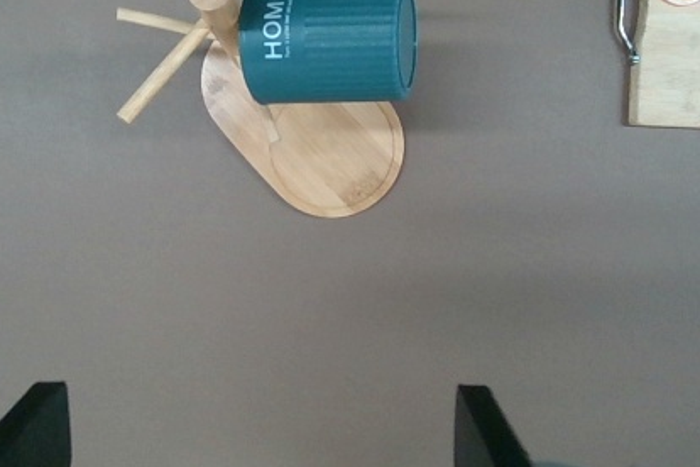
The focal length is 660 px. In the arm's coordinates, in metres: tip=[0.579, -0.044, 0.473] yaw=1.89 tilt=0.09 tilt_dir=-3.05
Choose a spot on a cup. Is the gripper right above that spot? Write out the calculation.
Cup: at (318, 38)
Where the gripper would land: (284, 238)
Error right in the image ~ 0.027 m
Error up in the image ~ 0.142 m
Image right, in the arm's axes = (cos(yaw), sin(yaw)) = (cos(1.89), sin(1.89)) = (-0.314, 0.949)
Image up, in the arm's axes = (-sin(yaw), cos(yaw)) = (-0.949, -0.314)
Move = error right * image right + error up * image up = 0.027 * (-0.314, 0.949) + 0.142 * (-0.949, -0.314) = (-0.143, -0.019) m
Goal = tip + move = (0.579, -0.044) + (-0.143, -0.019) = (0.436, -0.063) m
Length of the move = sqrt((-0.143)**2 + (-0.019)**2) = 0.144 m
Lined up (within 0.02 m)? 0.144 >= 0.02, so no
